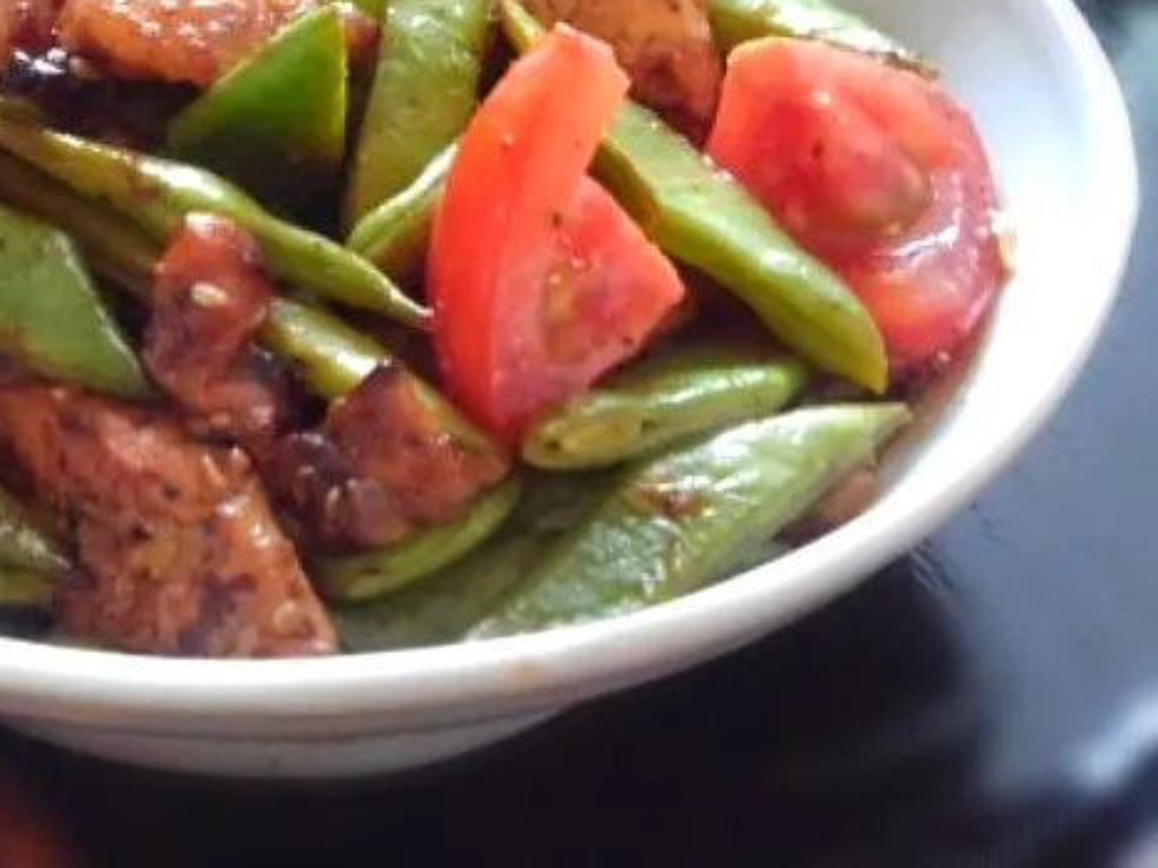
Q1. Work out how far the green bean pod at (192, 194) is from the camera's viewpoint. Give it in mm. Format: JSON
A1. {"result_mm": 342}

Q2. how far away is the tomato wedge at (541, 246) from the camera in this shot
Give it in mm. Format: JSON
A2. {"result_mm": 331}

Q3. Measure the straight-line distance from the spot at pixel (1, 152) to the green bean pod at (192, 194). Give it in mm. Format: JSON
A3. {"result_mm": 25}

Q4. Judge whether the spot at pixel (665, 88) lies more than 500 millimeters away from the camera. Format: JSON
A4. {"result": false}

